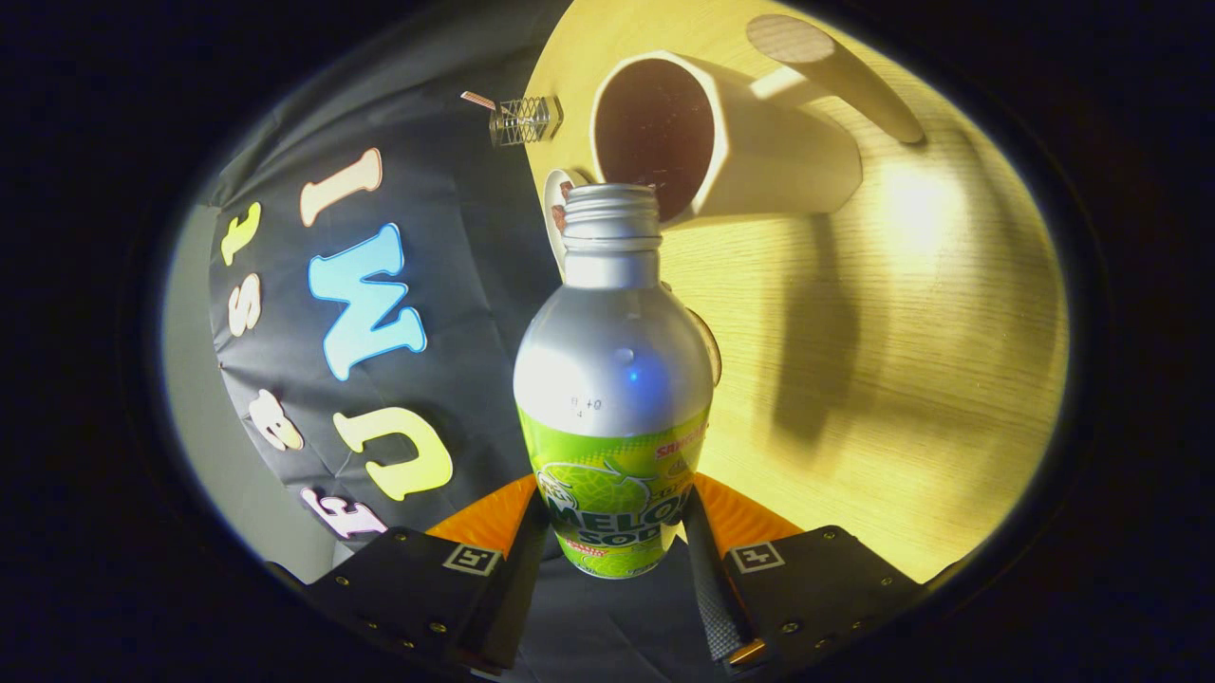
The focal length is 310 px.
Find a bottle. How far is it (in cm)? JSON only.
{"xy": [613, 376], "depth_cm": 7.4}
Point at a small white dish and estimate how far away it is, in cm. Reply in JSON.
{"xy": [571, 174], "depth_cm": 34.7}
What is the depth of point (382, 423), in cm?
58.2
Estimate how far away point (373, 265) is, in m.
0.520
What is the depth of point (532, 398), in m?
0.081
